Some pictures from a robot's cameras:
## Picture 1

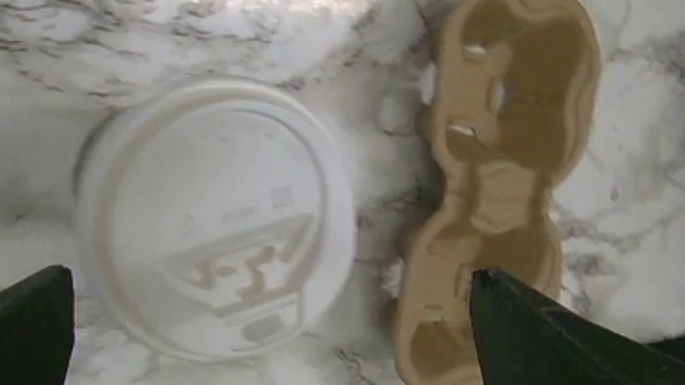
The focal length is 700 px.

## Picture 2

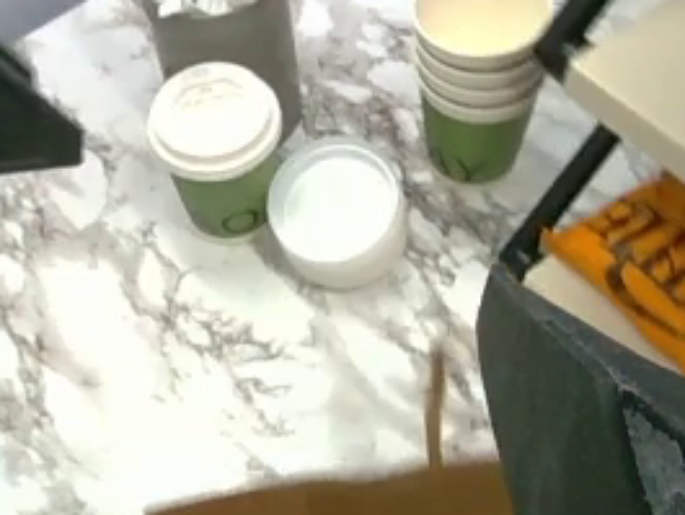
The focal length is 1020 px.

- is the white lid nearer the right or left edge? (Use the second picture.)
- left
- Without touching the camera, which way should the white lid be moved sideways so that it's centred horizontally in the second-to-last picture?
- right
